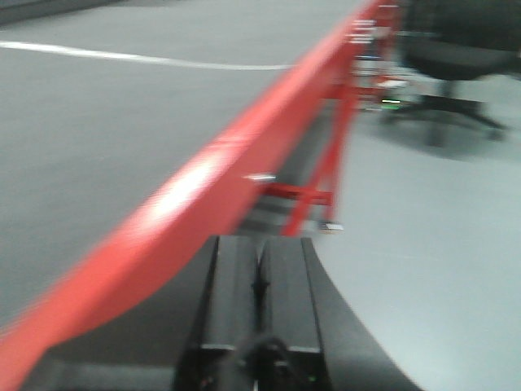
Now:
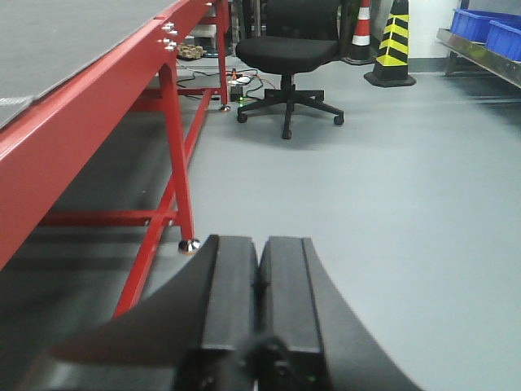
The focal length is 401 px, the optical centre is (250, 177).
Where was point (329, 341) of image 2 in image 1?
on the gripper
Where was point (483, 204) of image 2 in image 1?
[469, 206]
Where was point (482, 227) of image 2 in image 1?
[468, 229]
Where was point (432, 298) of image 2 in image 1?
[422, 301]
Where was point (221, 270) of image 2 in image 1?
on the gripper
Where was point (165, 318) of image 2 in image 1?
on the gripper
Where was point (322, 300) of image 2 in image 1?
on the gripper
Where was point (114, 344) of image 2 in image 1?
on the gripper
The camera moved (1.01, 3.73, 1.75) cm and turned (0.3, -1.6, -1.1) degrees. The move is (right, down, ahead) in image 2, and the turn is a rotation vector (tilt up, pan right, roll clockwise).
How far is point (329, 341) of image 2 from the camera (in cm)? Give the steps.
In image 1: it moves with the camera, so can't triangulate
Depth by eye ~ 8.0 cm
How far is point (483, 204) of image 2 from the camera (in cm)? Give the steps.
In image 1: (469, 206)
Lens distortion: small
Without the rotation = (469, 206) rotated by (-0.3, 1.6, 1.1) degrees = (483, 213)
Shift in y = 213 - 204 = 9 px, too small to triangulate
Depth by eye ~ 165.5 cm
